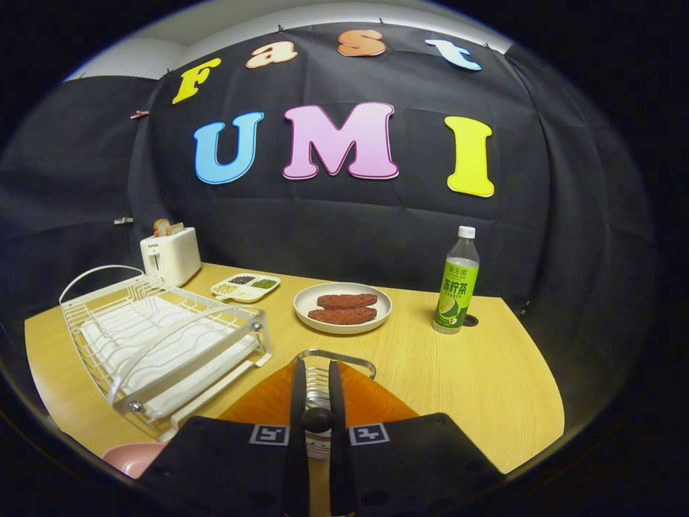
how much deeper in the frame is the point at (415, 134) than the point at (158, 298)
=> 14 centimetres
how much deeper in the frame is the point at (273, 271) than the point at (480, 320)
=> 32 centimetres
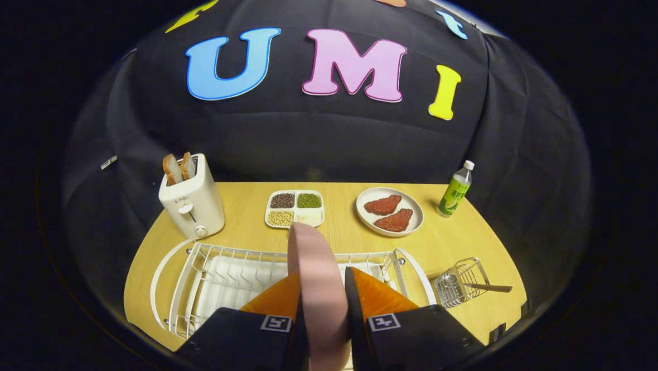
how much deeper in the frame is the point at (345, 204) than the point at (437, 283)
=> 27 centimetres
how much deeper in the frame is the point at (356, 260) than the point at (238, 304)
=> 13 centimetres
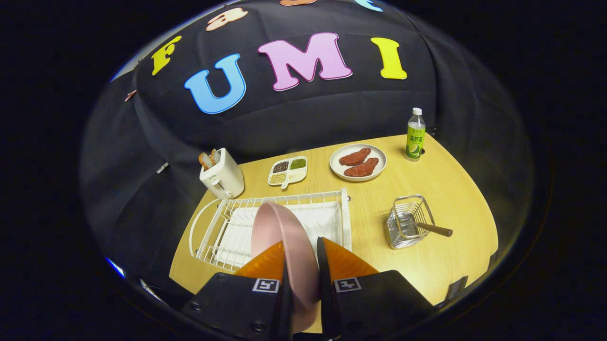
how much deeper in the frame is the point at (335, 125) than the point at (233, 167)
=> 10 centimetres
